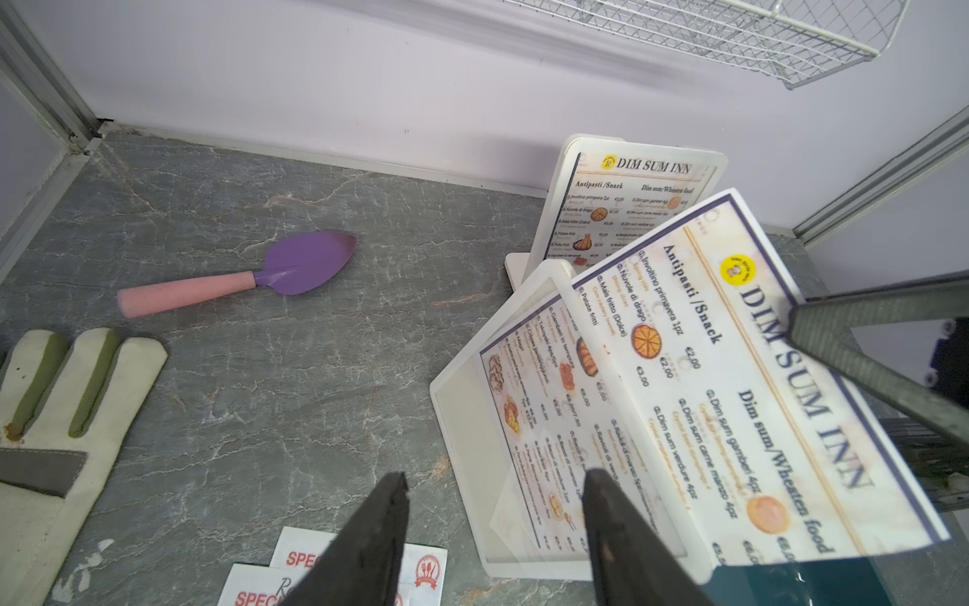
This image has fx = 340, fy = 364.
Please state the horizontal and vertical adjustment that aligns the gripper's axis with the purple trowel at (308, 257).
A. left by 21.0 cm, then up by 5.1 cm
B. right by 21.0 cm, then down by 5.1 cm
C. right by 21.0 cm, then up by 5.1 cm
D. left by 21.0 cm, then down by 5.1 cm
D
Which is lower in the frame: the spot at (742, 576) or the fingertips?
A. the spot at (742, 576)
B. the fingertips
A
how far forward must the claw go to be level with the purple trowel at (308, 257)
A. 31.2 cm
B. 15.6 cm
A
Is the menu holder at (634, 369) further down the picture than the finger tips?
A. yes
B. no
B
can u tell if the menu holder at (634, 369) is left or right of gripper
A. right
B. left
A
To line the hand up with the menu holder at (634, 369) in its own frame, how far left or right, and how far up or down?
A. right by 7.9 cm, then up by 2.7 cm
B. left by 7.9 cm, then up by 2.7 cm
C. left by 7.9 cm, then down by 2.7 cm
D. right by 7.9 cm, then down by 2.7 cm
D
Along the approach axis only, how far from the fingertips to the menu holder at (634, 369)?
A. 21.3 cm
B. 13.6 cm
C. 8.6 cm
C
